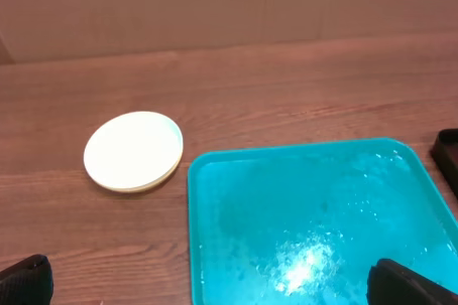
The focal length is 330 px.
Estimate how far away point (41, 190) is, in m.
0.595
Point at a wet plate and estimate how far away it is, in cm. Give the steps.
Pixel: (307, 210)
Edge pixels: (191, 245), (456, 222)
Apparent size = sqrt((456 - 191)^2 + (245 - 222)^2) = 266 px
True size: about 41.3 cm
Depth = focal length * true size / apparent size = 330 * 41.3 / 266 = 51.2 cm
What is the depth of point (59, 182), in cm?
60.4
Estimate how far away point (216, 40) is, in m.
0.852
